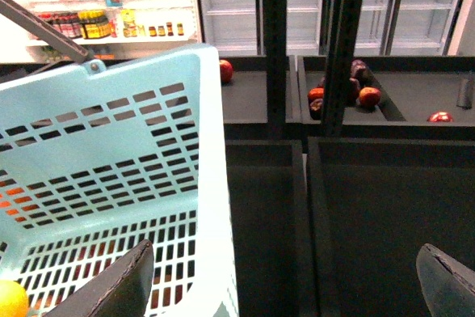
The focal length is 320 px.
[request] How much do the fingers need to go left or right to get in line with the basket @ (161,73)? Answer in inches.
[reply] 4.2 to the left
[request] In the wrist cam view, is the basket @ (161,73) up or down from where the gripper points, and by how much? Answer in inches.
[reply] 0.1 up
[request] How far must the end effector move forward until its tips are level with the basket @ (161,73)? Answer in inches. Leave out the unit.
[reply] 10.2
